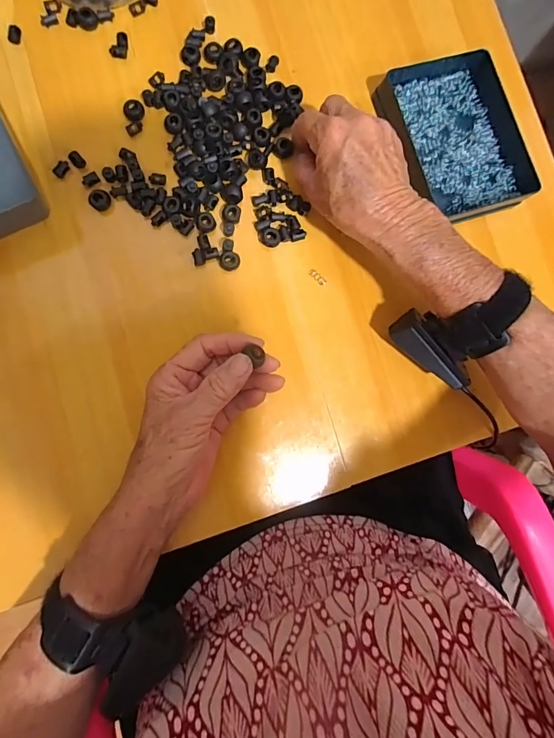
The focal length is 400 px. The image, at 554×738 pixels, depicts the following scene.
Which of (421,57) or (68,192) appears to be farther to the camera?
(421,57)

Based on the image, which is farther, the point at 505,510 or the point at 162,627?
the point at 505,510

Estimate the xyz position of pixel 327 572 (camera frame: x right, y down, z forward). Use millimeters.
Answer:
(38, 153, 342)

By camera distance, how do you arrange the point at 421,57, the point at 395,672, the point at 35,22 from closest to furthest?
the point at 395,672 < the point at 35,22 < the point at 421,57

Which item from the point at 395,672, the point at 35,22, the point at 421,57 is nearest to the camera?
the point at 395,672

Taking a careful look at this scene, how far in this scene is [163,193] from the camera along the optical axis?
318mm

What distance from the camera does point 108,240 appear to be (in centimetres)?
31.9

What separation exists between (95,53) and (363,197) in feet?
0.935

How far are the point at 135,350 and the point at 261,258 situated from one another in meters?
0.135

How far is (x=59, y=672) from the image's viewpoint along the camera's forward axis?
0.900ft

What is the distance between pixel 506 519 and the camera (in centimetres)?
41.6

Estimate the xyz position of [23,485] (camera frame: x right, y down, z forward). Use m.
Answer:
(-0.197, 0.085, 0.315)

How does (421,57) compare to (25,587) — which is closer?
(25,587)

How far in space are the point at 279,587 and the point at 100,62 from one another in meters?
0.475

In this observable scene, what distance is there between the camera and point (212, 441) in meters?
0.314

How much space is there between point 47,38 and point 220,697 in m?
0.523

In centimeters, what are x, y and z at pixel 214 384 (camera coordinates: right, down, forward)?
(-4.3, 0.6, 27.4)

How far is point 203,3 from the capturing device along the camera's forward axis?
12.80 inches

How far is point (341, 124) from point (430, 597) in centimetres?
32.5

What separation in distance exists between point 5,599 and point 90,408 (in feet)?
0.493

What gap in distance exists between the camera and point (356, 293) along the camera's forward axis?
0.356 m

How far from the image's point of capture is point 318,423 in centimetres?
35.3

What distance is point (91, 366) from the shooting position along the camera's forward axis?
320mm
